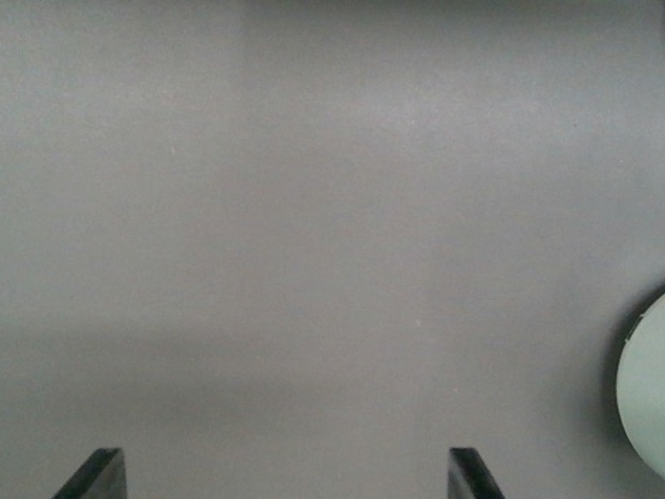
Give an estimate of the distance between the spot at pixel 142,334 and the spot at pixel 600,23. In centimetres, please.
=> 56.1 centimetres
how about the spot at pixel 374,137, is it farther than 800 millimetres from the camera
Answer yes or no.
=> No
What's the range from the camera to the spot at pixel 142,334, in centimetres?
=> 57.9 centimetres
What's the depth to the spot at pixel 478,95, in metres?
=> 0.558 metres
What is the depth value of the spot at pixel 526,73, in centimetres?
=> 55.7 centimetres
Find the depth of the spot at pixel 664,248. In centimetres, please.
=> 58.2 centimetres
